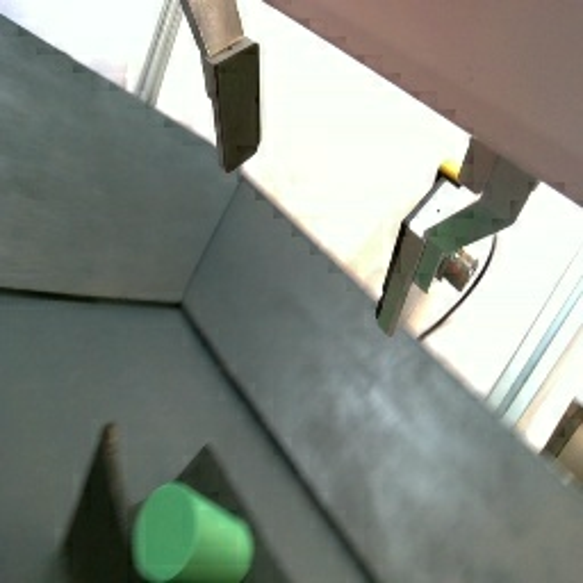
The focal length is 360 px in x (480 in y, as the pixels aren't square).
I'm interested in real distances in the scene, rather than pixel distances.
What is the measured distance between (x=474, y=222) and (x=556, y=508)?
1.274 feet

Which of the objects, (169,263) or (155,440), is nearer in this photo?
(155,440)

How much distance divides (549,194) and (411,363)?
25.9 centimetres

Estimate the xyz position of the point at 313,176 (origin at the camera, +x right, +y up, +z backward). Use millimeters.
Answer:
(51, 158, -640)

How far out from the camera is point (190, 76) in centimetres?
88.9

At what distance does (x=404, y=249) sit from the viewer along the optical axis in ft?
0.346

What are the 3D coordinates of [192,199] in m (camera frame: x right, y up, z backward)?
(-0.137, 0.105, -0.529)

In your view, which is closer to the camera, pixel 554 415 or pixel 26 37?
pixel 26 37

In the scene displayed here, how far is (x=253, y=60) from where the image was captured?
0.465 ft

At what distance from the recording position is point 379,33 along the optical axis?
7.0 centimetres

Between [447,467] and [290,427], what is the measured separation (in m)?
0.171

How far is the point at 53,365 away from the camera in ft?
1.015

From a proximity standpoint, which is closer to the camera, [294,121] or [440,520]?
[440,520]

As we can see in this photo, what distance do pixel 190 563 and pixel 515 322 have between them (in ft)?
1.572

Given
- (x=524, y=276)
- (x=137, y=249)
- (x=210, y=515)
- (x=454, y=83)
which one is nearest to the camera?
(x=454, y=83)

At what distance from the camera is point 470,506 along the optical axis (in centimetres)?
35.8

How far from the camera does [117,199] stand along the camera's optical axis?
1.414 ft

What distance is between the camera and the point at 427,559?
0.338m

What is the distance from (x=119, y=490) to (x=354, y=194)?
0.503m

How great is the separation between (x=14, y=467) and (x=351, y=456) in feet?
0.977

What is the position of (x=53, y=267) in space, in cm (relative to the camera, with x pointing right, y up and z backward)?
(-23.9, 2.0, -36.5)

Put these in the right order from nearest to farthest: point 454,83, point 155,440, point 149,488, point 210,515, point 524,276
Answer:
point 454,83 < point 210,515 < point 149,488 < point 155,440 < point 524,276

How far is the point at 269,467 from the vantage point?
1.233 ft
